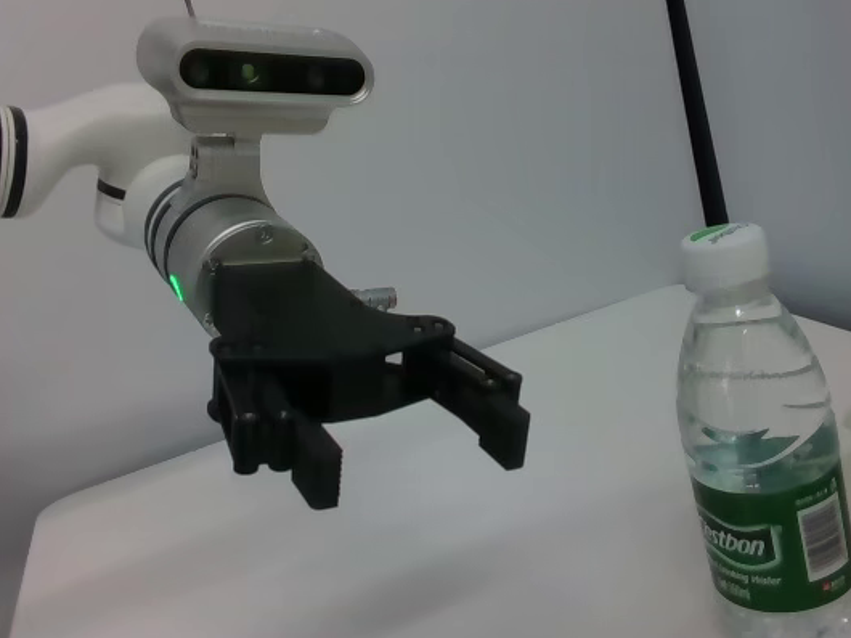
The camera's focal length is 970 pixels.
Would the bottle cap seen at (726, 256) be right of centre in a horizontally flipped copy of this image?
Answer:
no
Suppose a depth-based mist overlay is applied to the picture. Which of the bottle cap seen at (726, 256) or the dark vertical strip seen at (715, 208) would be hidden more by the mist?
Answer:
the dark vertical strip
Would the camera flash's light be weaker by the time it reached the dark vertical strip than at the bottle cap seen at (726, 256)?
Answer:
yes
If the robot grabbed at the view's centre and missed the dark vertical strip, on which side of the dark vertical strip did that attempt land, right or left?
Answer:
left
